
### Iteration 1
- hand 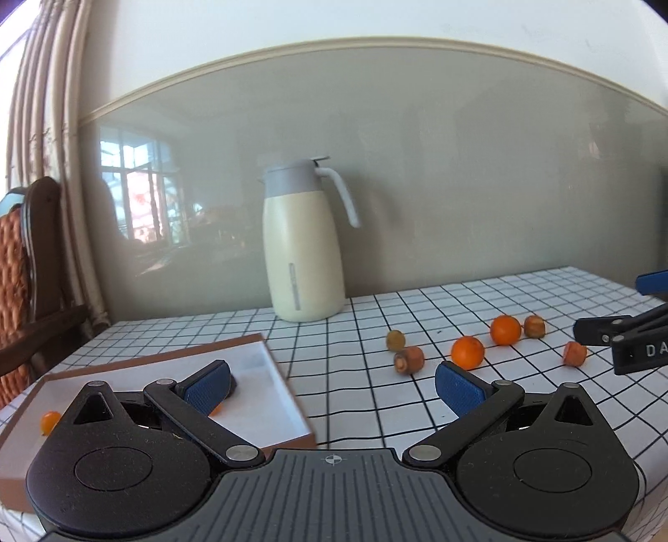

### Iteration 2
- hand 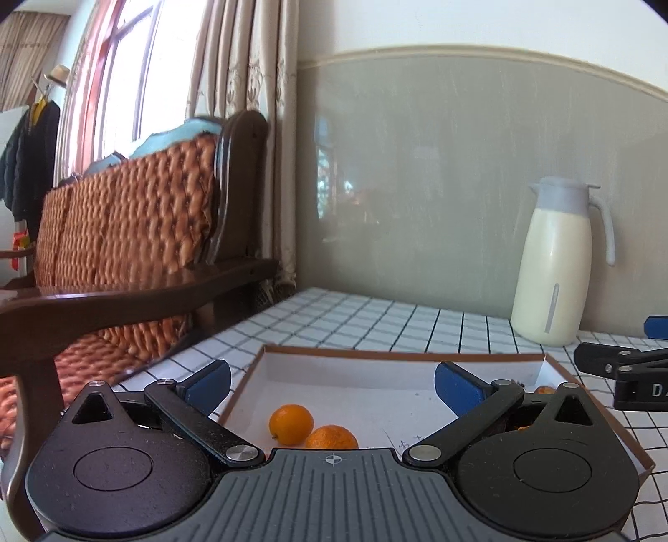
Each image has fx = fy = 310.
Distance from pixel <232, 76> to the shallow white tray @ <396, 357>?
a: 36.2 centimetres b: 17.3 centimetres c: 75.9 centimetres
c
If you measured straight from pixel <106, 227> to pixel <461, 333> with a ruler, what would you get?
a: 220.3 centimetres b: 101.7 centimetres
b
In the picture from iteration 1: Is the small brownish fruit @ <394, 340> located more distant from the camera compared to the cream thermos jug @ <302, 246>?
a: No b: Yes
a
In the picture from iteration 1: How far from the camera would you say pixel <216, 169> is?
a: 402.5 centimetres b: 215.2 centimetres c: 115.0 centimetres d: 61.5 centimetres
d
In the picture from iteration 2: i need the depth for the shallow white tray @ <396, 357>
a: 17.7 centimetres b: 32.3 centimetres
b
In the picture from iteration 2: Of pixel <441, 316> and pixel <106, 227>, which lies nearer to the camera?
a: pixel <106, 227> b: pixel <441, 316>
b
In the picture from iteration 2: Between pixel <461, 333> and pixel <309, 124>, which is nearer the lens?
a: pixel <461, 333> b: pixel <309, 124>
a
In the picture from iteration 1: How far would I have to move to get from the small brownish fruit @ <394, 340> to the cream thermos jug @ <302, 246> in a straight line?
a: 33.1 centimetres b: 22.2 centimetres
b
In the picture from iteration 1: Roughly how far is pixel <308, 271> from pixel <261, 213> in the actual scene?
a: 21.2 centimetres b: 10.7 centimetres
a
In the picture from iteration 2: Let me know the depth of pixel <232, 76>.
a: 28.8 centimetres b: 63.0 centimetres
b
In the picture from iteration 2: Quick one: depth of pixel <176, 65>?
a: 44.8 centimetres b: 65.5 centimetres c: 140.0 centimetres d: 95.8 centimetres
d
